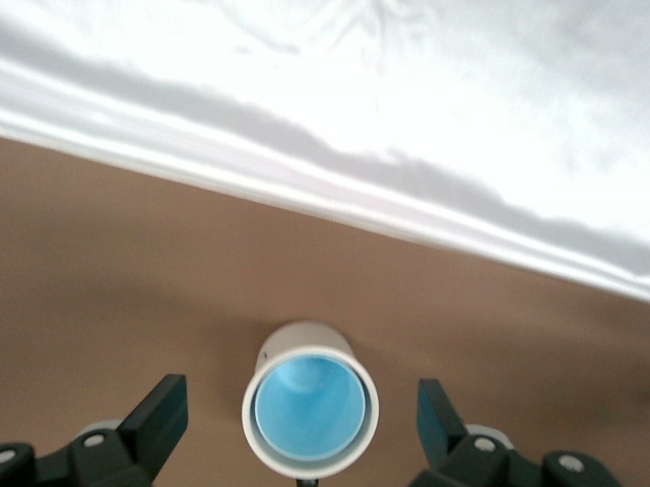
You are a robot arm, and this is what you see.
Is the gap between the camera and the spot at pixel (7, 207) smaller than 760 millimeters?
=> Yes.
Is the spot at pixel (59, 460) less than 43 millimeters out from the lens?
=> No.
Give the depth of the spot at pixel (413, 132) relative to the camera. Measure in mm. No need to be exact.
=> Approximately 334 millimeters.
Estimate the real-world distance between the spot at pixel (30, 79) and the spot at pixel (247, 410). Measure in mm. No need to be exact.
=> Approximately 299 millimeters.
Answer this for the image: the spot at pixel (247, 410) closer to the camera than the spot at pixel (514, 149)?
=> Yes.
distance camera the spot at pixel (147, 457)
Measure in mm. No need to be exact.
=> Approximately 118 millimeters.
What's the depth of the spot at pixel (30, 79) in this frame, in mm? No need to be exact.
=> Approximately 301 millimeters.
